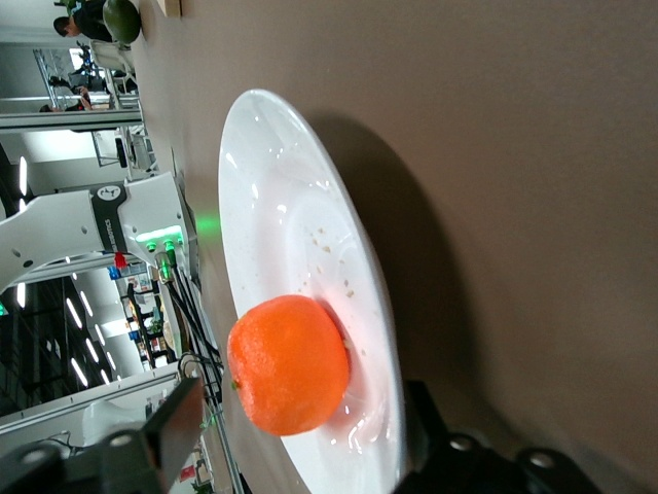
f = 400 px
- The plate at pixel (299,227) won't move. To reach it, does the orange at pixel (289,362) go up or down in the image?
- up
- If the gripper moves 1 cm straight forward, do its fingertips overshoot the position level with the orange at pixel (289,362)?
- no
